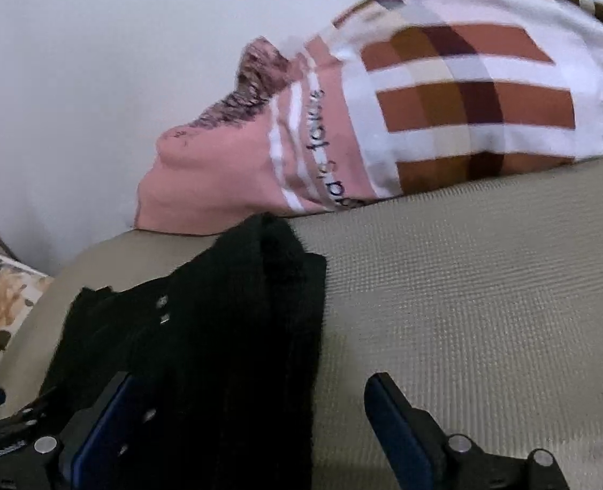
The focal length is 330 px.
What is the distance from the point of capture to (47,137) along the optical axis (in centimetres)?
56.4

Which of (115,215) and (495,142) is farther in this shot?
(115,215)

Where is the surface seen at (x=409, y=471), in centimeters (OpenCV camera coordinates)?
(3.2, 5.9, 7.1)

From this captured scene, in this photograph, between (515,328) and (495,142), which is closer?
(515,328)

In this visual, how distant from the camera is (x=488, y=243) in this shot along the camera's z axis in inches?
7.58

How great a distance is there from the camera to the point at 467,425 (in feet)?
0.393

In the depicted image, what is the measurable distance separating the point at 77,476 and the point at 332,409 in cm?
12.6

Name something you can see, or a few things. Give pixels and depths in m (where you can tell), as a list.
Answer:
- mat (494,309): 0.160 m
- pants (211,362)

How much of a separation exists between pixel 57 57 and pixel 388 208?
0.680 meters

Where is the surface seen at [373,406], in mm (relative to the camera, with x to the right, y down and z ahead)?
(26, 54, 102)

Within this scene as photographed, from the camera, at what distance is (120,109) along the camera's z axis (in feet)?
1.765

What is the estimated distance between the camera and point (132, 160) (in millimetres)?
609

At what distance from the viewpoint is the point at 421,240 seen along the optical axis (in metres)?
0.217

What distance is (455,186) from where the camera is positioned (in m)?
0.243

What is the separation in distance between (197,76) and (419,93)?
42.0 cm

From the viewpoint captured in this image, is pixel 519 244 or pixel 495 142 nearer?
pixel 519 244

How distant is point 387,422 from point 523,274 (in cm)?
13.6

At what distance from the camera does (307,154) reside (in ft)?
0.854
